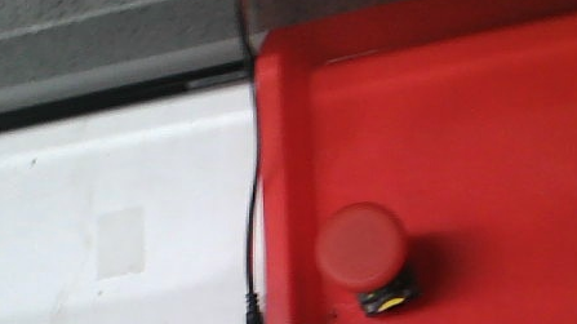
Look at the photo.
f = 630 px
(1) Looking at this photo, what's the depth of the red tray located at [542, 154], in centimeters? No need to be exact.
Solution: Around 33 cm.
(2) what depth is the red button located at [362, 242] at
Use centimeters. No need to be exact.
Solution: 26 cm, roughly.
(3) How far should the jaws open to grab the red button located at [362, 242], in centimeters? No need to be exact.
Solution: The red button located at [362, 242]: about 4 cm.
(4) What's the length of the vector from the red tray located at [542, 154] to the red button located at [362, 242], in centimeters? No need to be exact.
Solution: Just about 13 cm.
